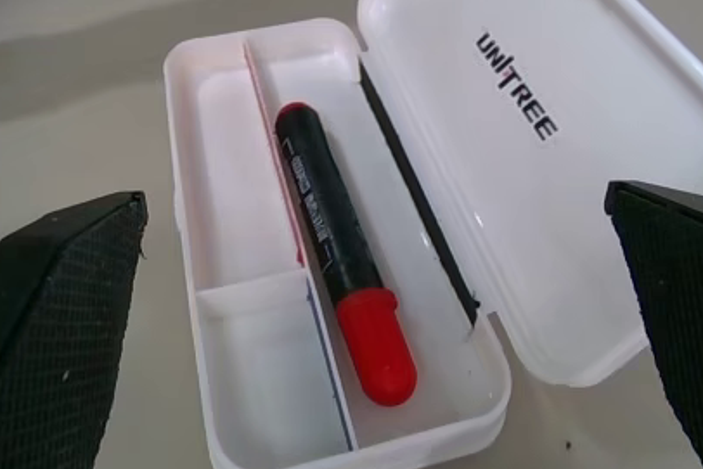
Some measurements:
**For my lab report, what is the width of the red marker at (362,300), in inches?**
Approximately 0.7 inches.

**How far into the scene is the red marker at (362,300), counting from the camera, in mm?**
I'd estimate 213 millimetres.

